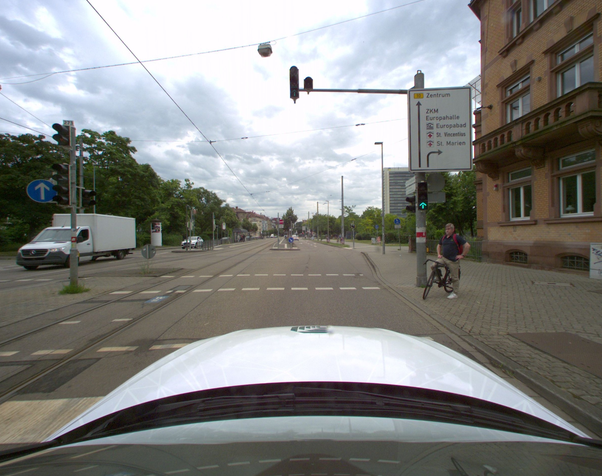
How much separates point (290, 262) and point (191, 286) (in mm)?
7257

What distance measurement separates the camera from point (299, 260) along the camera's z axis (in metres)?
16.0

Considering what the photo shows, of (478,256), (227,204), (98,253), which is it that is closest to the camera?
(478,256)

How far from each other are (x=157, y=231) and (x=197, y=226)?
137 ft

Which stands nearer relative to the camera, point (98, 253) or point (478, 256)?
point (478, 256)

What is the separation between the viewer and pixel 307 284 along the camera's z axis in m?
7.76

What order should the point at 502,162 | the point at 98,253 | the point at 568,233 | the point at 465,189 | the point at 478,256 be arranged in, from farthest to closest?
the point at 465,189
the point at 98,253
the point at 478,256
the point at 502,162
the point at 568,233

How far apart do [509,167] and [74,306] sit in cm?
1537

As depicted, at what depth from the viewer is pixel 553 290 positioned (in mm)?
5879

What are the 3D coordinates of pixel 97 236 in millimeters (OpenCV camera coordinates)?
(-12365, -76, 15189)

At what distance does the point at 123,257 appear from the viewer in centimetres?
1783

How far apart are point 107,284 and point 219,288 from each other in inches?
154

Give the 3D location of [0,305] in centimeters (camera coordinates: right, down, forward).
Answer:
(-673, 148, 568)

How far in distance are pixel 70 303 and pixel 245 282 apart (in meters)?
4.19

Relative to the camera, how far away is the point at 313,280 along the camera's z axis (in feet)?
27.5

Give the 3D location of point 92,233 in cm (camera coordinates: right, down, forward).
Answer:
(-1248, -25, 1493)

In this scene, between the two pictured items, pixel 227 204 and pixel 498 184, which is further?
pixel 227 204

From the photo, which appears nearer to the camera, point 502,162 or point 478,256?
point 502,162

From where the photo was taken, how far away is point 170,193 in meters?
43.8

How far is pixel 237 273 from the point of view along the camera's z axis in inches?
404

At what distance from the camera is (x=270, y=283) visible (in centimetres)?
791

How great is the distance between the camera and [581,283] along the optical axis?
21.1 ft

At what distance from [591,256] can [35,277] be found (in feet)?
64.5
